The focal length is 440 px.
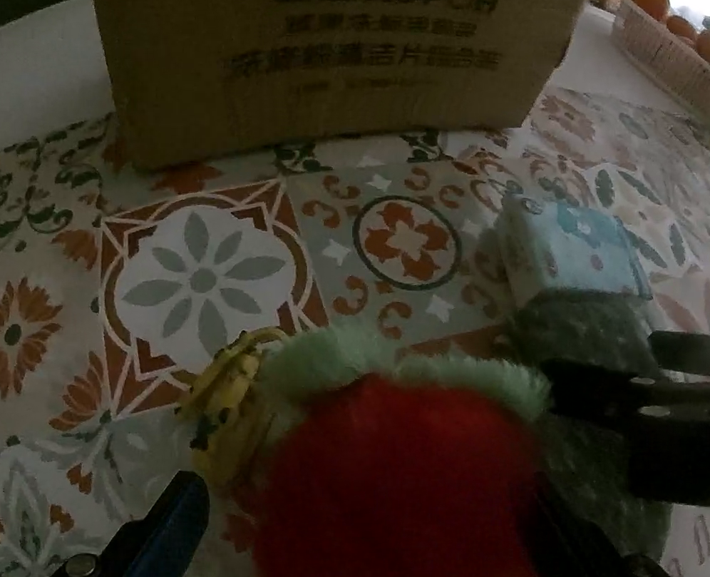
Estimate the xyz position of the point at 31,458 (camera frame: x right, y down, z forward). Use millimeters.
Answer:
(-126, 59, 126)

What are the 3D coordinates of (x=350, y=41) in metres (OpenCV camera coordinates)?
(-0.002, -0.111, 0.174)

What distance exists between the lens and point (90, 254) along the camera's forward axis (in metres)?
0.175

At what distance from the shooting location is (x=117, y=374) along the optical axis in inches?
5.89

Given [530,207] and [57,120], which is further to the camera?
[57,120]

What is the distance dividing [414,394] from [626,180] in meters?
0.275

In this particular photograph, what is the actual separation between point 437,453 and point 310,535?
32mm

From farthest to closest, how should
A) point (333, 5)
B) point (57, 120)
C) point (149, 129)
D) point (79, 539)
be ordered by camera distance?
point (57, 120) > point (149, 129) > point (333, 5) > point (79, 539)

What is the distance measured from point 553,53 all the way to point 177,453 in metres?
0.269

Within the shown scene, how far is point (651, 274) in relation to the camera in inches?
8.90

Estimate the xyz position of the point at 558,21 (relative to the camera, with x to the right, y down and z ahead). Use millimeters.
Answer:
(105, -147, 184)

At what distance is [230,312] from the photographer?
170 mm

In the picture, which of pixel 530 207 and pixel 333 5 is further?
pixel 530 207

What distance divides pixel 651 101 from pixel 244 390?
20.10 inches

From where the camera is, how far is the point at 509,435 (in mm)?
95

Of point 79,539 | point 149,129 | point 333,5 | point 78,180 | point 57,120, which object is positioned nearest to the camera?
point 79,539

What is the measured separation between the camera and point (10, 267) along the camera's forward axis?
16.6 centimetres

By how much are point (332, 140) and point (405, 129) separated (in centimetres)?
4.2

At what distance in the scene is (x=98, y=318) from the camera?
160 millimetres

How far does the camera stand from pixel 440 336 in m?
0.178

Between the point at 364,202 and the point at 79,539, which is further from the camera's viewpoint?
the point at 364,202

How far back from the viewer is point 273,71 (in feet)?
0.575

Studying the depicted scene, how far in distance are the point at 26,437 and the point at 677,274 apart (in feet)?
1.192
